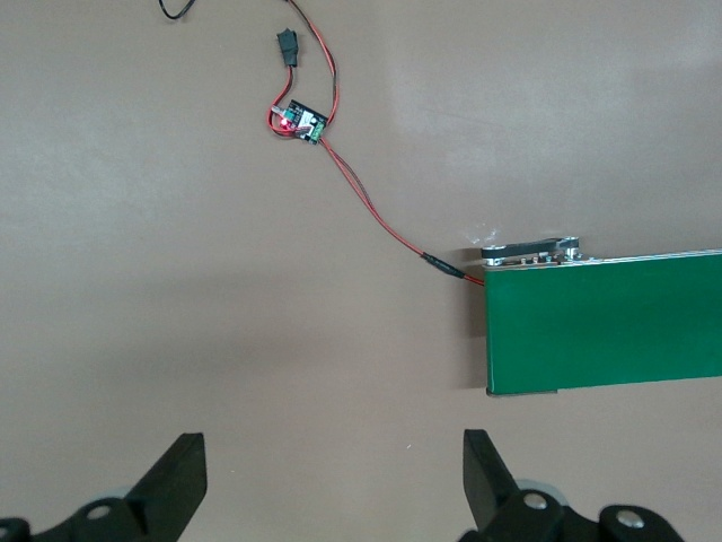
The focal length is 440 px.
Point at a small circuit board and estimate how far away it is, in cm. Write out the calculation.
Pixel: (301, 119)
Edge pixels: (283, 112), (322, 132)
Size in the image = √((322 − 283)² + (132 − 112)²) = 44 px
Actual size ≈ 5.2 cm
Distance = focal length × actual size / size in the image = 440 × 5.2 / 44 = 52.0 cm
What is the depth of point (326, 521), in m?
0.628
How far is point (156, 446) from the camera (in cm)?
60.5
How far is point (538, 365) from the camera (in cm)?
50.9
